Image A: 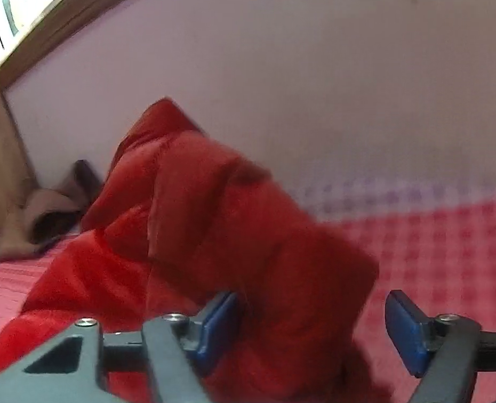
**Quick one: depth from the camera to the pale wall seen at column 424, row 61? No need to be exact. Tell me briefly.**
Somewhere near 356 mm.

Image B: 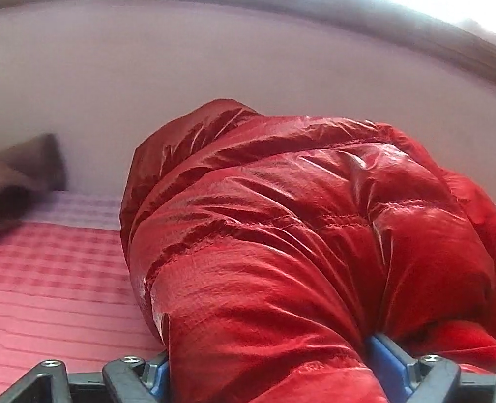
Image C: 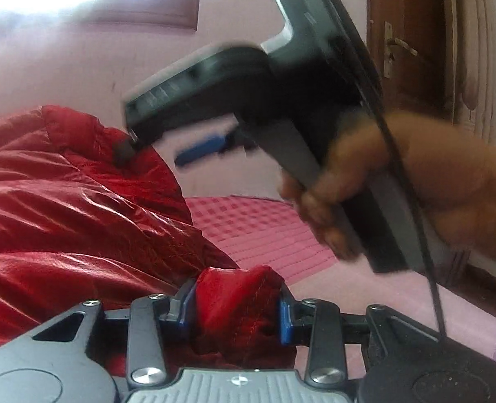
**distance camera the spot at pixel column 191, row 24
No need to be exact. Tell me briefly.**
538 mm from the camera.

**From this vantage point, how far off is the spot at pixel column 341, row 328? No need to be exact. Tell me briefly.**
Looks like 82 mm.

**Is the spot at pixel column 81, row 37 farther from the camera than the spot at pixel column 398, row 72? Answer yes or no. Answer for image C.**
no

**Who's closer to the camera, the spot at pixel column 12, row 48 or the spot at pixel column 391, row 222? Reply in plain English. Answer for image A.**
The spot at pixel column 391, row 222, by the look of it.

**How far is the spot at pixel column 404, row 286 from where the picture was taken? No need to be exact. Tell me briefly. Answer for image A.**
Roughly 332 mm.

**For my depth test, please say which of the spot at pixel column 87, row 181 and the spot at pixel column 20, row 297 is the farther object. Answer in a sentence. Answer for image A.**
The spot at pixel column 87, row 181 is the farther one.

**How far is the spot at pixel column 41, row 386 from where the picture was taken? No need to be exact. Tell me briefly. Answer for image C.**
About 46 mm.

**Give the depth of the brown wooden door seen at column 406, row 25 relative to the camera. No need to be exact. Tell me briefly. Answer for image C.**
I'd say 818 mm.

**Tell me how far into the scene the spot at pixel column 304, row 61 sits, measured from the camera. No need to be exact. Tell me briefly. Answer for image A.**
It's roughly 433 mm from the lens.

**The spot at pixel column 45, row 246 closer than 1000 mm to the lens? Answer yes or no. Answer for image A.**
yes

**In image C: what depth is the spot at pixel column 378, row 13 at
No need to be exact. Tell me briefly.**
Somewhere near 749 mm.

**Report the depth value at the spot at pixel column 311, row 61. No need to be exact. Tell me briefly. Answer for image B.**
It's roughly 519 mm from the lens.

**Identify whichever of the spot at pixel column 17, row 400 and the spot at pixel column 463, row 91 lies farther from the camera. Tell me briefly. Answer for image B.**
Farther: the spot at pixel column 463, row 91

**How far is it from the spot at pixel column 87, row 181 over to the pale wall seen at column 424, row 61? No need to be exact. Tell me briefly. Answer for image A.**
About 687 mm, straight-line.

